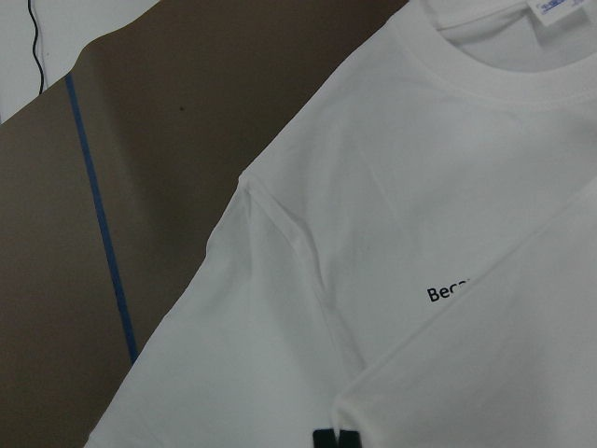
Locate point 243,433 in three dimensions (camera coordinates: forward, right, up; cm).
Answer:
(33.1, -4.3, -16.2)

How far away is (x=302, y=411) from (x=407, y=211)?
6.40 inches

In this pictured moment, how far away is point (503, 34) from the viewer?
28.3cm

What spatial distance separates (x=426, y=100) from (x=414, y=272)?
11.9 centimetres

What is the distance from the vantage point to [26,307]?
0.45 m

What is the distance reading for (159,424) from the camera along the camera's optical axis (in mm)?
362

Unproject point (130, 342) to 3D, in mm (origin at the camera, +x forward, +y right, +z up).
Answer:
(387, -152, -107)

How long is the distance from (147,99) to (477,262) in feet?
1.06

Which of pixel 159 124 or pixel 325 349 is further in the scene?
pixel 159 124

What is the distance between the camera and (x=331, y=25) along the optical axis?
33.7 cm

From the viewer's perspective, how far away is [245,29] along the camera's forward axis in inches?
14.59

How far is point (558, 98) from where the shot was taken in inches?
10.35

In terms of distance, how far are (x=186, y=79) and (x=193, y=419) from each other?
0.29m

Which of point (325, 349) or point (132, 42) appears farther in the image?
point (132, 42)

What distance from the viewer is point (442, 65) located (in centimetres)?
29.7

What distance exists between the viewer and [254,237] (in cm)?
34.6

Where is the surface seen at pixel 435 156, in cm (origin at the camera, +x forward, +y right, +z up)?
(29.0, 9.1, 4.5)

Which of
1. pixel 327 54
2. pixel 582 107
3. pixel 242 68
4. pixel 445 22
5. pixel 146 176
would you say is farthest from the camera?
pixel 146 176

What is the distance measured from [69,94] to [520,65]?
425 millimetres

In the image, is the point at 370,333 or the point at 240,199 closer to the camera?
the point at 370,333

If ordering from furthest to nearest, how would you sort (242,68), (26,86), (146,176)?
(26,86) → (146,176) → (242,68)

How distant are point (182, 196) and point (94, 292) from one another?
0.433 ft

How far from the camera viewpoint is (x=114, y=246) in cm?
40.6
